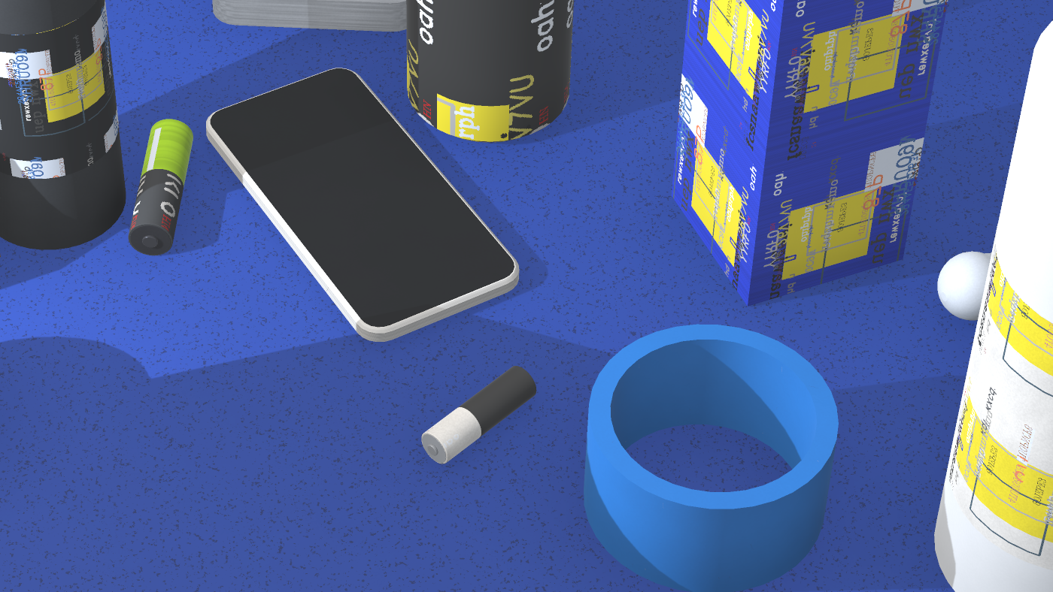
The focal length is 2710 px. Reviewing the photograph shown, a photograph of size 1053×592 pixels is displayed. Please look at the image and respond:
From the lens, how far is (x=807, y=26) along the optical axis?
1.004m

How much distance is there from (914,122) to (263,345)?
273 mm

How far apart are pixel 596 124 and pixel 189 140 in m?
0.176

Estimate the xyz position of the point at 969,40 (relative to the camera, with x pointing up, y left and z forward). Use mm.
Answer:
(116, -201, 1227)

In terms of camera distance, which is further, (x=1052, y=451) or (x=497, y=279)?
(x=497, y=279)

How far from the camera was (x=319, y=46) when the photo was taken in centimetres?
121.2

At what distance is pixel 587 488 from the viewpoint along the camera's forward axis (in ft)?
3.333

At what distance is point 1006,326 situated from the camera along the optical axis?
906mm

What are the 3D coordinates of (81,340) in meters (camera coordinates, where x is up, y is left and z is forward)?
(-0.018, 0.177, 1.081)

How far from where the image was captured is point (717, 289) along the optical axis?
1.110 metres

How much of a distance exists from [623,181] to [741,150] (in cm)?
10.0

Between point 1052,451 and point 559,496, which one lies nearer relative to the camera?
point 1052,451

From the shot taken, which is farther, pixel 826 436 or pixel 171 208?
pixel 171 208

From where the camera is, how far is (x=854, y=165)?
1070 mm

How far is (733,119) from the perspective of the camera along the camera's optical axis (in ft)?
3.488

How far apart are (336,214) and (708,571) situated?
23.9 cm

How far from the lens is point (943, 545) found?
100.2cm
